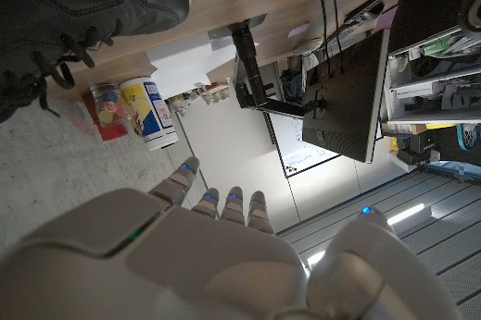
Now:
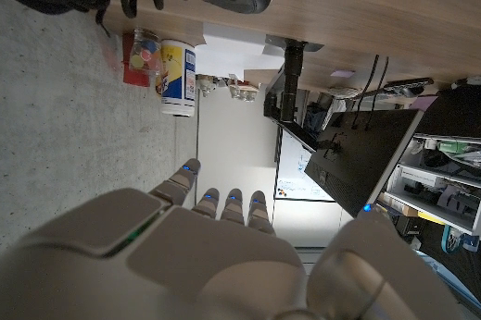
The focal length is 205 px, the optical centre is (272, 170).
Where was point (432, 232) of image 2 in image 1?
[446, 137]
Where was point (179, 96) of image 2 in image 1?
[158, 129]
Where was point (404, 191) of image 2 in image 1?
[406, 112]
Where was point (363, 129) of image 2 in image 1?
[339, 73]
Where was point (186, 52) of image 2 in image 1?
[145, 85]
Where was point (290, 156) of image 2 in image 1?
[285, 132]
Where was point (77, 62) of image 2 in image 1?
[54, 144]
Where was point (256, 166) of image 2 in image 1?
[258, 156]
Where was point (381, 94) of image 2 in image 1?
[345, 31]
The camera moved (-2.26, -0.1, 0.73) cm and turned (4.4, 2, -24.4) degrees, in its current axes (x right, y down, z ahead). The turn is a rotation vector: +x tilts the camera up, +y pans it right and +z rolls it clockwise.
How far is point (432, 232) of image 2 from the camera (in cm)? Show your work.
Match in image 1: (446, 137)
Lens distortion: small
Without the rotation = (446, 137) rotated by (-4.4, -2, 24.4) degrees = (430, 224)
Disparity in y = 224 - 232 = -8 px, too small to triangulate
Depth by eye ≈ 206.0 cm
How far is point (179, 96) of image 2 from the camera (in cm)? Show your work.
Match in image 1: (158, 129)
Lens distortion: small, but non-square pixels can throw off triangulation
Depth by eye ≈ 67.1 cm
